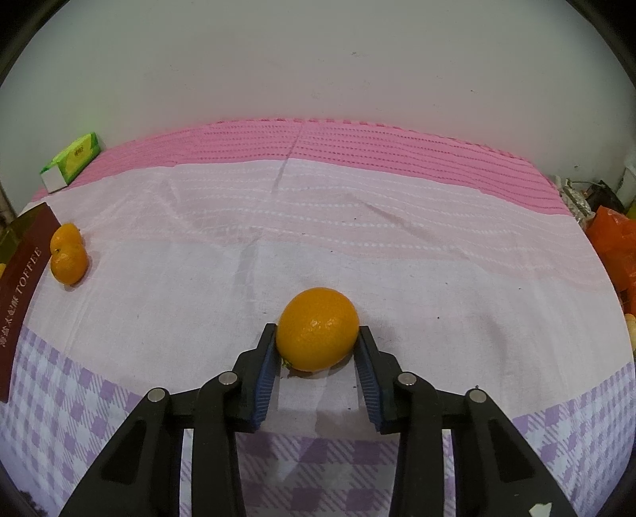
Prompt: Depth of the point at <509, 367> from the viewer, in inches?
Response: Roughly 4.3 inches.

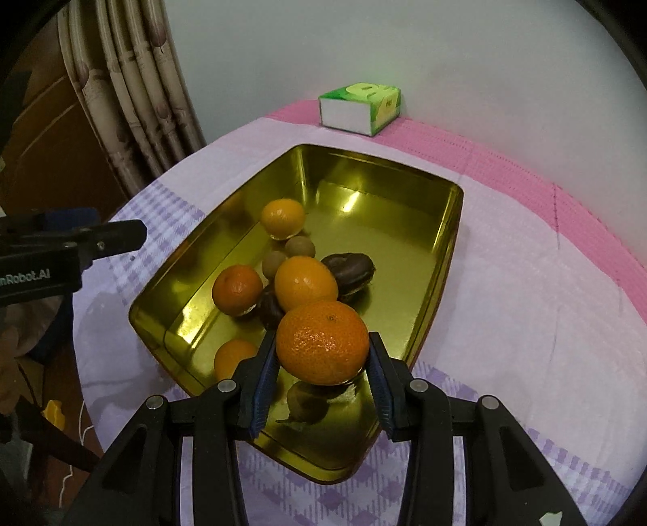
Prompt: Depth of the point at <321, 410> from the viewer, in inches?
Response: Roughly 5.5 inches.

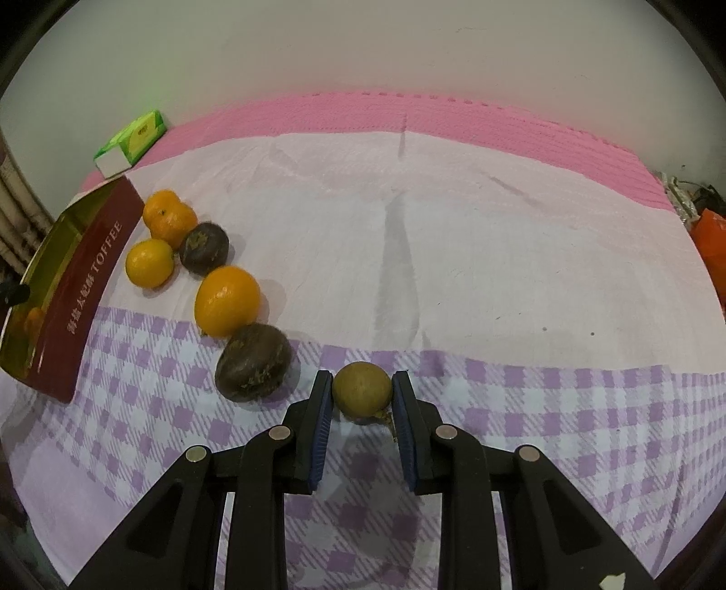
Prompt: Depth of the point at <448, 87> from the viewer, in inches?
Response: Roughly 11.6 inches.

